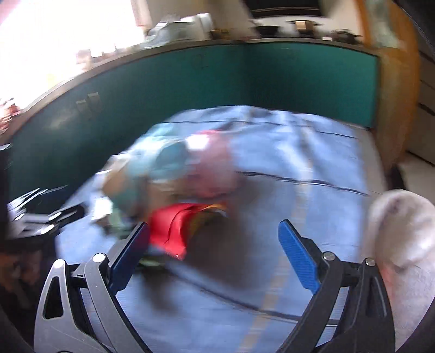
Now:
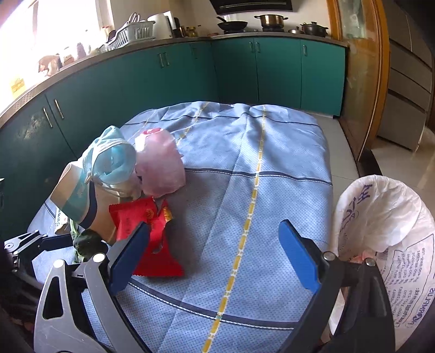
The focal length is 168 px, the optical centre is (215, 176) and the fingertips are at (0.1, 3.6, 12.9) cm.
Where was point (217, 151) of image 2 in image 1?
[265, 156]
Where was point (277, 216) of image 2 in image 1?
[321, 222]
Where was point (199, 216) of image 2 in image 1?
[249, 217]
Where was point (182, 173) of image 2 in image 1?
[233, 175]
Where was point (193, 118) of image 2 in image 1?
[239, 122]
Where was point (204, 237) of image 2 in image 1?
[253, 237]
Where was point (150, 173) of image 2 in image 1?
[204, 173]
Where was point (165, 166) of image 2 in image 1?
[219, 167]
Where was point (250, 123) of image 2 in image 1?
[295, 132]
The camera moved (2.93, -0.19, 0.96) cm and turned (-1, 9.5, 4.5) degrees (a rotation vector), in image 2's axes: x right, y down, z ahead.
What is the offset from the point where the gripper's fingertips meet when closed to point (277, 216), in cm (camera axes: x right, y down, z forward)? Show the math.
Same point in image 1: (321, 222)
Lens distortion: too large to triangulate
Depth ≈ 16.2 cm
Right of the camera ≈ 6.5 cm
Down from the camera ≈ 4.1 cm
From the fingertips = (right, down, depth) - fingertips = (6.5, 4.1, 16.2) - (0.1, 3.6, 12.9) = (6.4, 0.5, 3.3) cm
Between the fingers? no
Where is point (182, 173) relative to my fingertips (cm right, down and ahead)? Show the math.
Same point in image 1: (233, 175)
Lens distortion: small
With the camera's turn undone = (233, 175) rotated by (1, -9.5, -4.5) degrees = (205, 172)
Shift in x = 205 - 182 = 23 px
Pixels from centre = 205 - 215 = -10 px
Depth = (focal length × move right - pixels from centre × move ahead) / shift = (168 × 2.93 - (-10) × 0.96) / 23 = (492.24 - (-9.6)) / 23 = 501.84 / 23 = 21.8 cm
Right of the camera = (x - centre x) × depth / focal length = (182 - 215) × 21.8 / 168 = -4.3 cm
Down from the camera = (y - centre y) × depth / focal length = (173 - 176) × 21.8 / 168 = -0.4 cm
From the fingertips = (right, down, depth) - fingertips = (-4.3, -0.4, 21.8) - (0.1, 3.6, 12.9) = (-4.4, -4.0, 8.9) cm
Between the fingers? no
